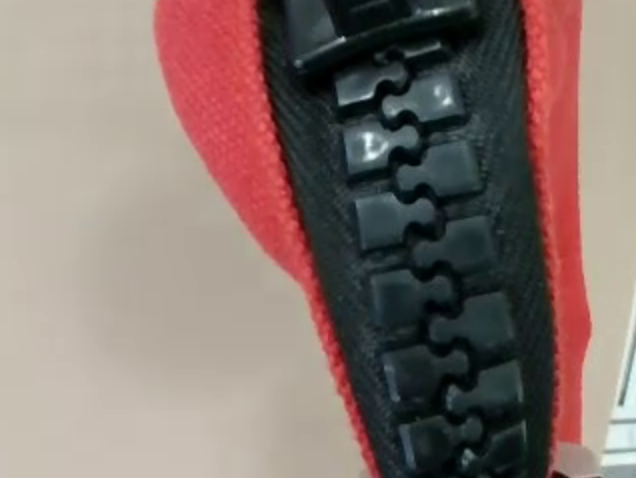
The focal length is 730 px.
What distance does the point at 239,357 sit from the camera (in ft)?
1.218

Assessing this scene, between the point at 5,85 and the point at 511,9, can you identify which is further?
the point at 5,85

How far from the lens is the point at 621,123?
0.336 metres

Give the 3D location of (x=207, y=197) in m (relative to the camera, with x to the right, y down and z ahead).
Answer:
(-0.053, -0.020, 0.344)

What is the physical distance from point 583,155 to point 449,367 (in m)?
0.293

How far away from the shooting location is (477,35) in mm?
76

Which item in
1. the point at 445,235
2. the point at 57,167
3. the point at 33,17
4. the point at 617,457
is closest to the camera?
the point at 445,235

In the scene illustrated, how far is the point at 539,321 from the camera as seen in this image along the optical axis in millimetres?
79

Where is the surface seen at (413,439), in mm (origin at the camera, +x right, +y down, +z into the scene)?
(10, 23, 80)

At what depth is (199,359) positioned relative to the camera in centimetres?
37.1

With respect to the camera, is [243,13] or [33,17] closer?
[243,13]

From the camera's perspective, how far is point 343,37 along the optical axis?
0.252 feet

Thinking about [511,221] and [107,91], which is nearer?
[511,221]

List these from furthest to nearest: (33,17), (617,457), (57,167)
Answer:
(617,457) → (57,167) → (33,17)

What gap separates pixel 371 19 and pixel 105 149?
0.928 ft

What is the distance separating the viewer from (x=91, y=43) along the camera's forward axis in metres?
0.321

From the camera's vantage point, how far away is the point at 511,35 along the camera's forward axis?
7.8 centimetres

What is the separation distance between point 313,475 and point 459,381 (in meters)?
0.339

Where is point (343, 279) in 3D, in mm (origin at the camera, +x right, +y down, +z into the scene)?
(3, 4, 81)

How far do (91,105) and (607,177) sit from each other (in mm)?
256

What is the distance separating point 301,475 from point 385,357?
339 millimetres

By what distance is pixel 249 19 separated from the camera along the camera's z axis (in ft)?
0.282

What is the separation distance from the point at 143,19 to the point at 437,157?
10.89 inches
